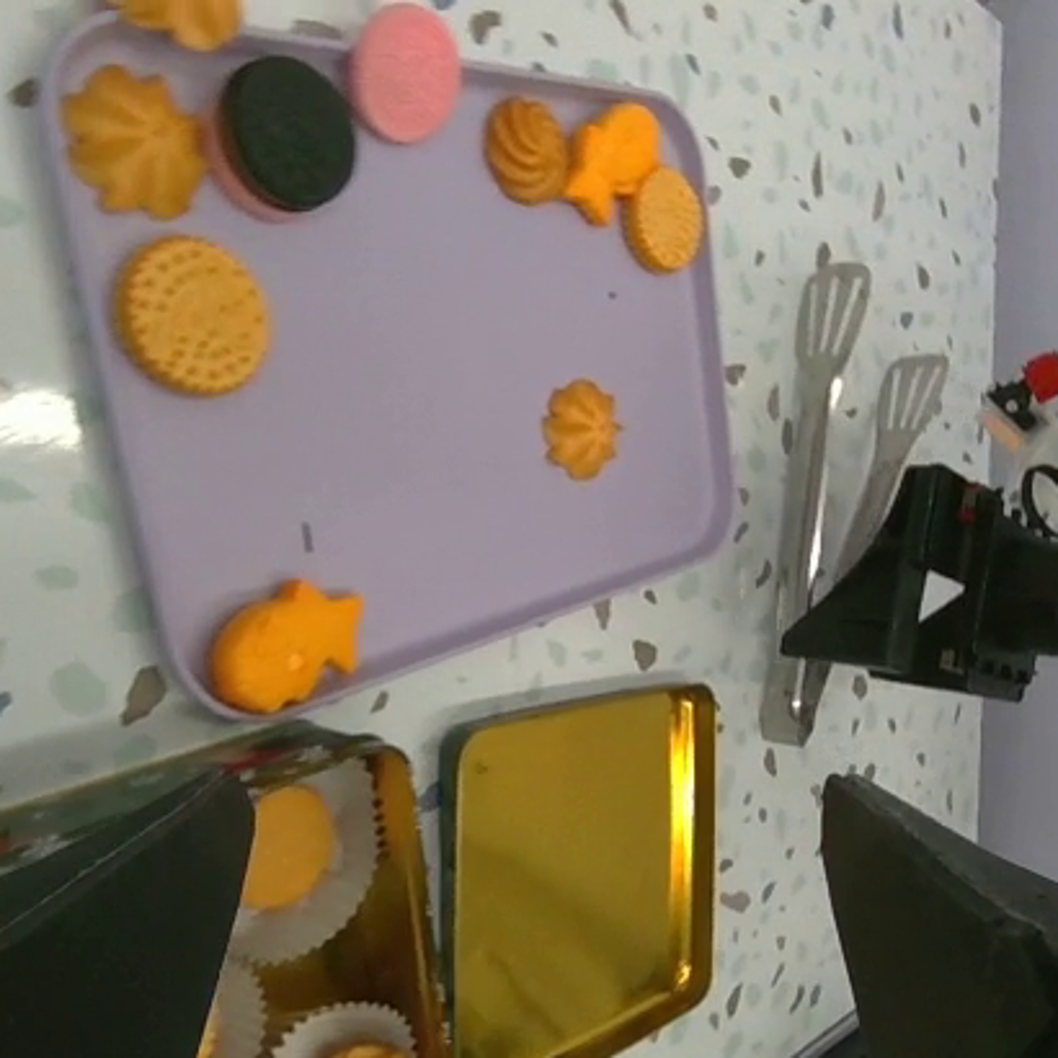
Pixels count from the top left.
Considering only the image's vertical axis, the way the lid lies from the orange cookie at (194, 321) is down.
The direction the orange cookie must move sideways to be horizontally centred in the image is right.
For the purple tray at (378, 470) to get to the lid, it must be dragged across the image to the right.
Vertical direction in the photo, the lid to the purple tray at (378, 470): up.
